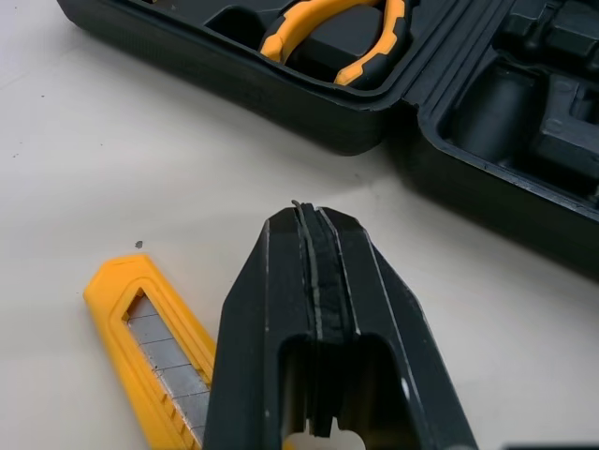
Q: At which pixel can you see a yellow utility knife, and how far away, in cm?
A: [150, 347], 10.6 centimetres
